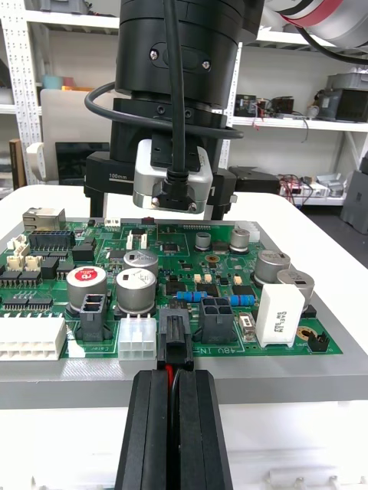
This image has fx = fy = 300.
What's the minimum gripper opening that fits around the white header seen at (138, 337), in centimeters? Approx. 1.4 centimeters.
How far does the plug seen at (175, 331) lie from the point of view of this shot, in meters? Approx. 0.112 meters.
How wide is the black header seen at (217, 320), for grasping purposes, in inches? Approx. 0.5 inches.
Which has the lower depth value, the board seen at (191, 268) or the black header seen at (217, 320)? The black header.
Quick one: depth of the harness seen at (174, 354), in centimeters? Approx. 10.6 centimeters.
